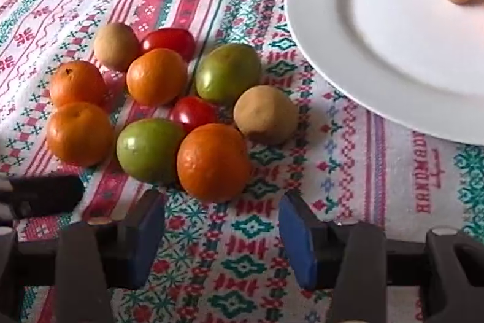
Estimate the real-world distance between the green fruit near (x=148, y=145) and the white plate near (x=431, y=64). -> 142 millimeters
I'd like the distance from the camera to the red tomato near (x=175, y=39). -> 252 millimeters
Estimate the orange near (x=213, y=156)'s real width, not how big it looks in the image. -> 29 millimeters
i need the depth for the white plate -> 211 millimeters
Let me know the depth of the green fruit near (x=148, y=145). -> 190 millimeters
